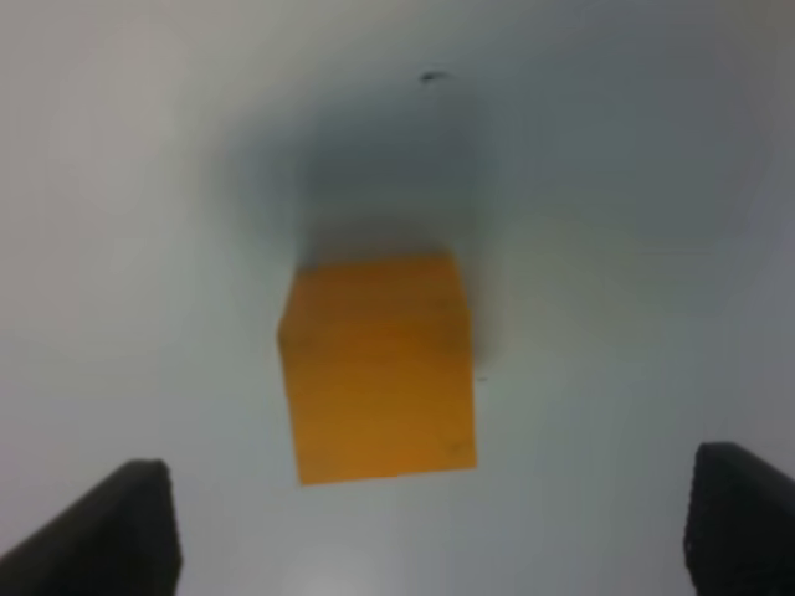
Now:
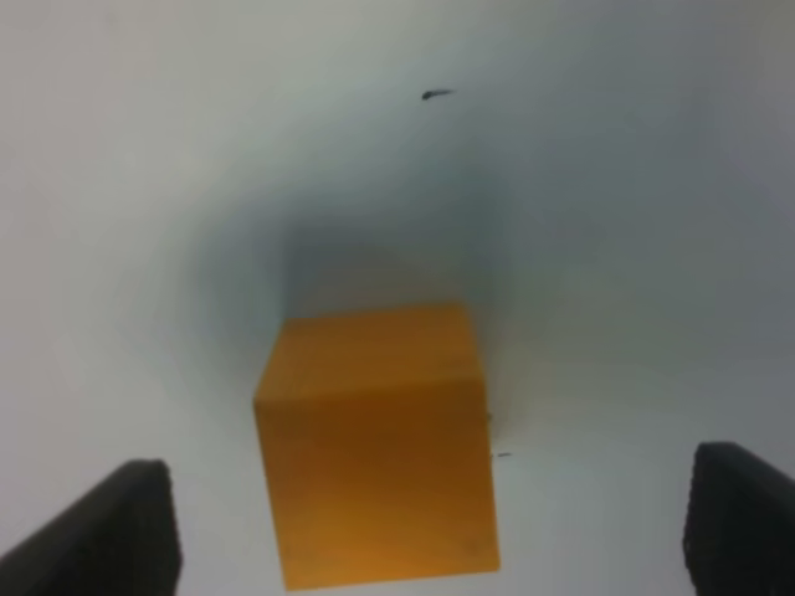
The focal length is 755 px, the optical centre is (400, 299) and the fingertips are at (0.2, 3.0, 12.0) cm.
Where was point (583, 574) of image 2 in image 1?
[548, 472]
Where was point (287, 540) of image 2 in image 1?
[303, 446]
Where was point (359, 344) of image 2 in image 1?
[360, 290]
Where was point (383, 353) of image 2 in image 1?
[381, 297]
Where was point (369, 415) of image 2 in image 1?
[370, 348]
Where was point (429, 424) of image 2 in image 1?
[421, 353]
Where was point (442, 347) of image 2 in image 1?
[433, 291]
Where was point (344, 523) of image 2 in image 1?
[349, 436]
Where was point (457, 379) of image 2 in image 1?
[446, 317]
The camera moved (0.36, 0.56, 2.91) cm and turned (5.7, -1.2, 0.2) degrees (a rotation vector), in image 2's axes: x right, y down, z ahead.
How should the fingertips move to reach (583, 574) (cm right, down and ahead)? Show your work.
Match in image 1: (548, 472)
Lens distortion: small
Corrected for the turn = (548, 472) rotated by (-5.7, 1.2, -0.2) degrees = (570, 554)
Disparity in y = 554 − 574 = -20 px
Pixels from centre = 554 − 299 = 255 px
Depth = (focal length × move down − pixels from centre × move ahead) ÷ disparity = (755 × 0.56 − 255 × 2.91) ÷ (-20) = (422.8 − 742.05) ÷ (-20) = -319.25 ÷ (-20) = 16.0 cm
Right of the camera = (x − centre x) × depth ÷ focal length = (583 − 400) × 16.0 ÷ 755 = 3.9 cm
Down from the camera = (y − centre y) × depth ÷ focal length = (574 − 299) × 16.0 ÷ 755 = 5.8 cm
Offset = (right, down, depth) − fingertips = (3.9, 5.8, 16.0) − (0.2, 3.0, 12.0) = (3.7, 2.8, 4.0) cm
Would closing now pinch that exact spot? no
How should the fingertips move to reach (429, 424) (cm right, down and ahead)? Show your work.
Match in image 1: (421, 353)
Lens distortion: small, but there's too little parallax to triangulate reliably
Estimated depth ≈ 11.7 cm
Right of the camera = (x − centre x) × depth ÷ focal length = (429 − 400) × 11.7 ÷ 755 = 0.4 cm
Down from the camera = (y − centre y) × depth ÷ focal length = (424 − 299) × 11.7 ÷ 755 = 1.9 cm
Offset = (right, down, depth) − fingertips = (0.4, 1.9, 11.7) − (0.2, 3.0, 12.0) = (0.2, -1.1, -0.3) cm
Would closing now pinch that exact spot? maybe
